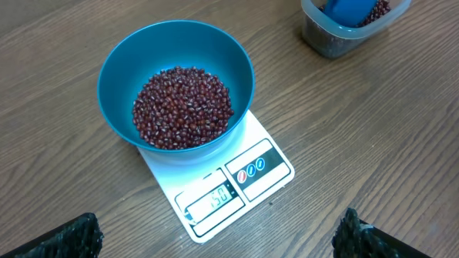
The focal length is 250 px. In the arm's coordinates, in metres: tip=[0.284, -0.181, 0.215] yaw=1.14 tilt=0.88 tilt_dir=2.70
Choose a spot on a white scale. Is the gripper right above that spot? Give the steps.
White scale: pixel (216, 185)
Spot straight below the gripper: (218, 245)
Error right in the image ≈ -0.005 m
Error up in the image ≈ 0.067 m
Image right, in the arm's axes = (cos(yaw), sin(yaw)) = (cos(1.14), sin(1.14)) = (0.418, 0.909)
Image up, in the arm's axes = (-sin(yaw), cos(yaw)) = (-0.909, 0.418)
Move = error right · image right + error up · image up = -0.005 · (0.418, 0.909) + 0.067 · (-0.909, 0.418) = (-0.063, 0.023) m
New position = tip + move = (0.284, -0.181) + (-0.063, 0.023) = (0.221, -0.158) m
Distance to move = √((-0.063)² + 0.023²) = 0.067 m
Lined up (within 0.02 m)? 0.067 ≥ 0.02, so no
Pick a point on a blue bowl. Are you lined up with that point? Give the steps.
Blue bowl: pixel (186, 43)
Spot straight below the gripper: (218, 245)
Error right in the image ≈ -0.044 m
Error up in the image ≈ 0.235 m
Image right, in the arm's axes = (cos(yaw), sin(yaw)) = (cos(1.14), sin(1.14)) = (0.418, 0.909)
Image up, in the arm's axes = (-sin(yaw), cos(yaw)) = (-0.909, 0.418)
Move = error right · image right + error up · image up = -0.044 · (0.418, 0.909) + 0.235 · (-0.909, 0.418) = (-0.232, 0.058) m
New position = tip + move = (0.284, -0.181) + (-0.232, 0.058) = (0.052, -0.123) m
Distance to move = √((-0.232)² + 0.058²) = 0.239 m
Lined up (within 0.02 m)? 0.239 ≥ 0.02, so no
